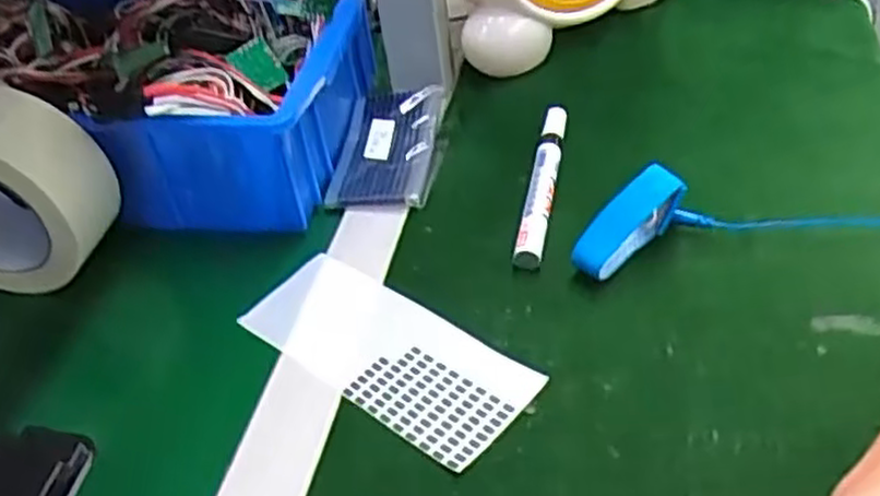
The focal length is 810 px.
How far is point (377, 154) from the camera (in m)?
0.520
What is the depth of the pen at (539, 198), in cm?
48.9
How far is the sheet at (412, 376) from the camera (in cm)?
41.2
